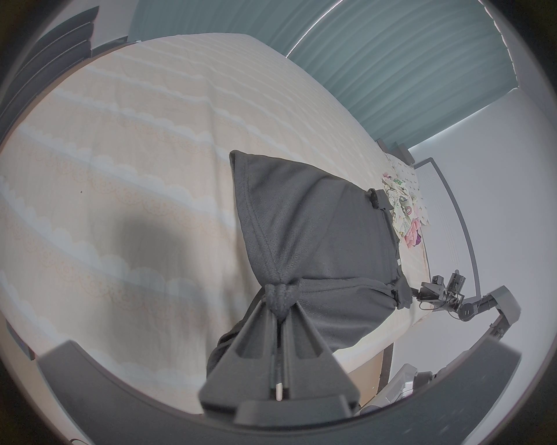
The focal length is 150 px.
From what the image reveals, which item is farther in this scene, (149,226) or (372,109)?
(372,109)

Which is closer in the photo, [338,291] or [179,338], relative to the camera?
[179,338]

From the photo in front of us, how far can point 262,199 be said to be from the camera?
0.563ft

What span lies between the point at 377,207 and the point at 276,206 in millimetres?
379

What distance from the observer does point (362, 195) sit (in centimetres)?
36.8

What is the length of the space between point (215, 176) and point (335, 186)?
8.31 inches

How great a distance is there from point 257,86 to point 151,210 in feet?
1.199

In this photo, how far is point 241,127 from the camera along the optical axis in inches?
7.90

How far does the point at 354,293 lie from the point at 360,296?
0.068ft

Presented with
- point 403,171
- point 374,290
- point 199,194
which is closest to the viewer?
point 199,194

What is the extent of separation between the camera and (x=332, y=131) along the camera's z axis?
444 millimetres

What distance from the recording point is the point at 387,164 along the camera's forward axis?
41.93 inches

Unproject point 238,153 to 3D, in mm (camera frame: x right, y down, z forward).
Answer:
(-49, -86, 177)

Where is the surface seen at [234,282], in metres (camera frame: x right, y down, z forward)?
(-0.039, 0.055, 0.130)

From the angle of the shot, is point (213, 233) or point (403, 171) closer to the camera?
point (213, 233)

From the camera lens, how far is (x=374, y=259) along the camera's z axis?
11.52 inches

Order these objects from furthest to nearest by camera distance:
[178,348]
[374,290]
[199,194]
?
[374,290]
[199,194]
[178,348]

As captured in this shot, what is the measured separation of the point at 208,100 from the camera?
18.1cm

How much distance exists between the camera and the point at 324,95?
2.274 feet

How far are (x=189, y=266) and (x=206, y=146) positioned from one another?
0.133m

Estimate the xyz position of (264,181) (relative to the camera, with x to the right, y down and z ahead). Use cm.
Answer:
(-1.7, -5.0, 18.2)

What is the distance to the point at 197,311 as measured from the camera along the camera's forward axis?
0.341 feet

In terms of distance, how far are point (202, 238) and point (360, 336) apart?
0.263m
